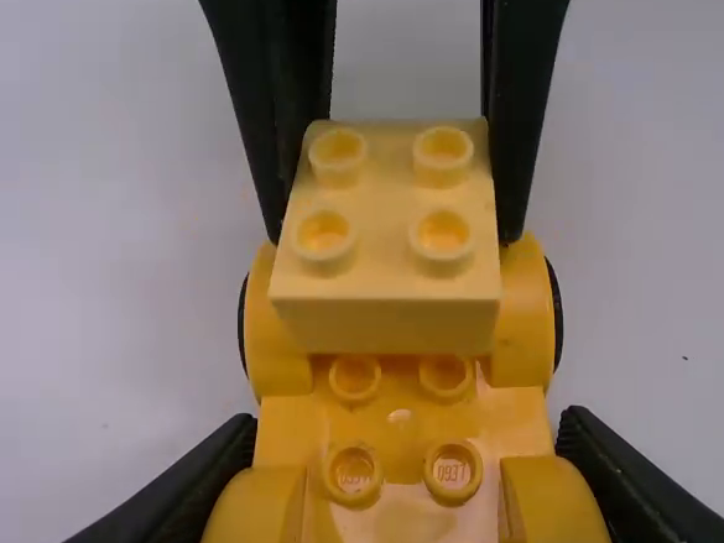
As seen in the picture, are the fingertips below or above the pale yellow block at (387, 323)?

below

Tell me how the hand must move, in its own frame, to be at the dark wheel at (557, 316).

right: 2.8 cm, up: 2.4 cm, forward: 0.8 cm

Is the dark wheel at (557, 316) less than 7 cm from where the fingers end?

yes

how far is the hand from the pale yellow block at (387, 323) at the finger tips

approx. 3.5 cm

